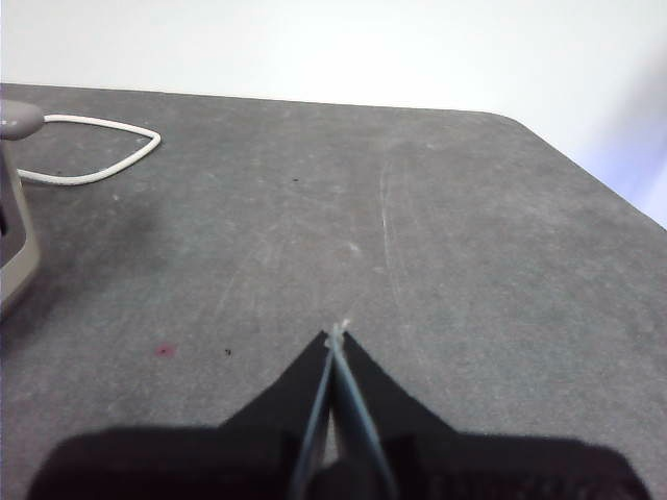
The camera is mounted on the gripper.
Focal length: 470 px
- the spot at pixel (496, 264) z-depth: 15.5 inches
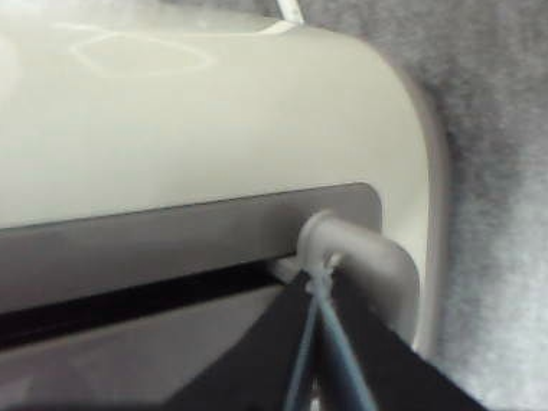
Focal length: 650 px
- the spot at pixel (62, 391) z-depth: 5.1 inches
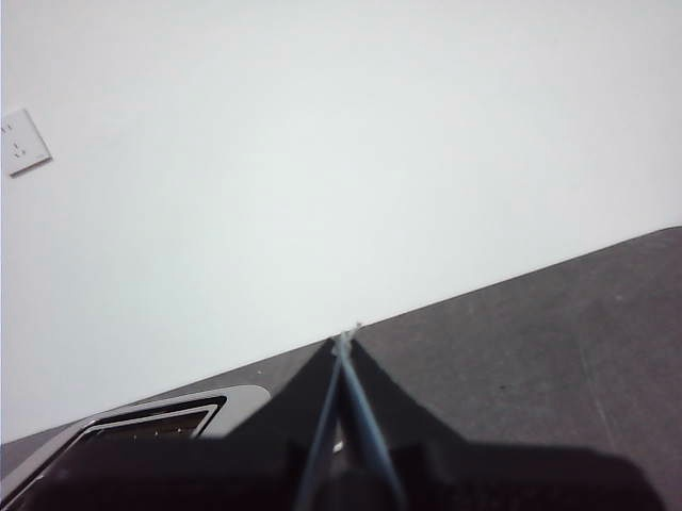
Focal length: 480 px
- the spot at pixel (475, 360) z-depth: 25.0 inches
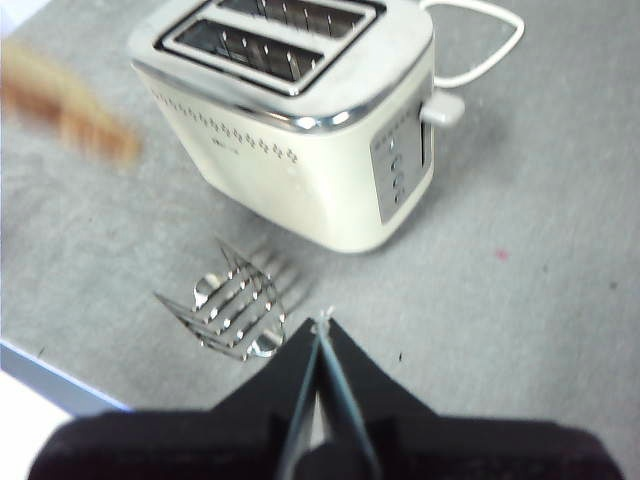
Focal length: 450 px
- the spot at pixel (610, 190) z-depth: 16.7 inches
